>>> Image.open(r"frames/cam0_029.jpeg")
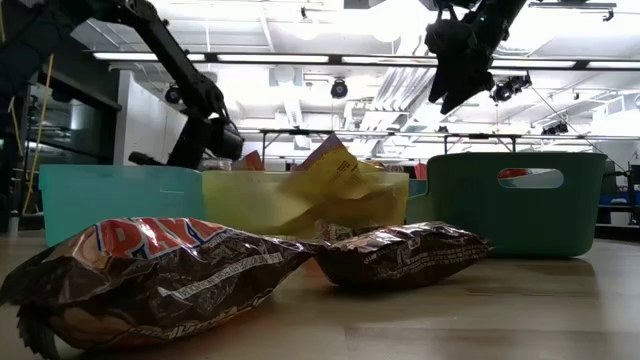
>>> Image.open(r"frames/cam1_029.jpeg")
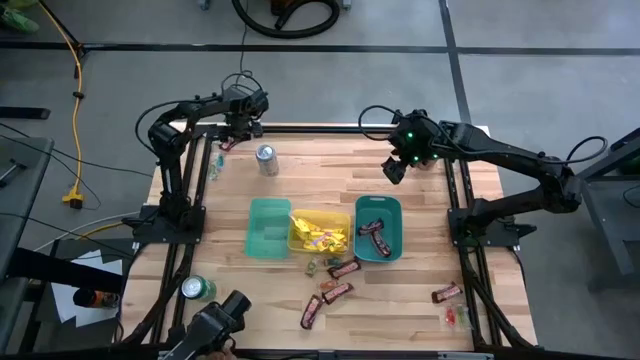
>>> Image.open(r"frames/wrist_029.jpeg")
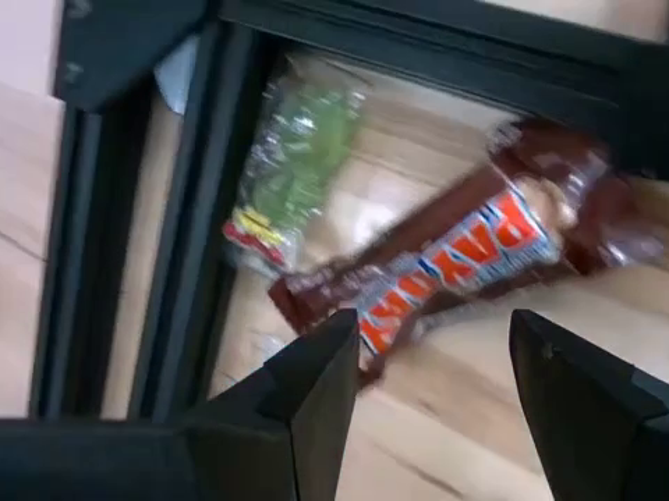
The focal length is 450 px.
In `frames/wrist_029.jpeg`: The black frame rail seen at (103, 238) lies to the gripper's left.
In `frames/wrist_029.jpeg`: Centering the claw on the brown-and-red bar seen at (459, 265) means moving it 5 mm to the right and 13 mm up.
